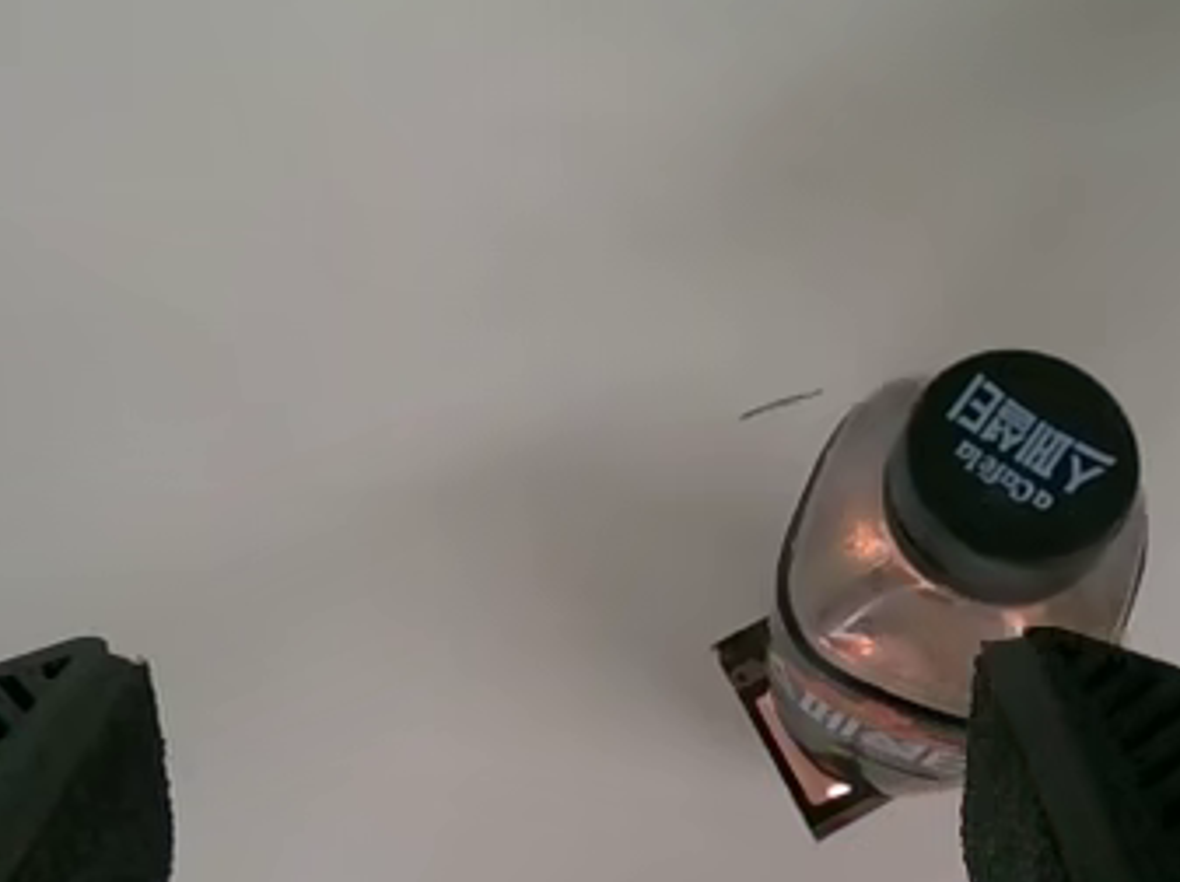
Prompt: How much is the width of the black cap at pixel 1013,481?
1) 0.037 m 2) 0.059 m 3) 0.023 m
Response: 1) 0.037 m

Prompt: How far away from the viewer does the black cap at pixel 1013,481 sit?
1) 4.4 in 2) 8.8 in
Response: 2) 8.8 in

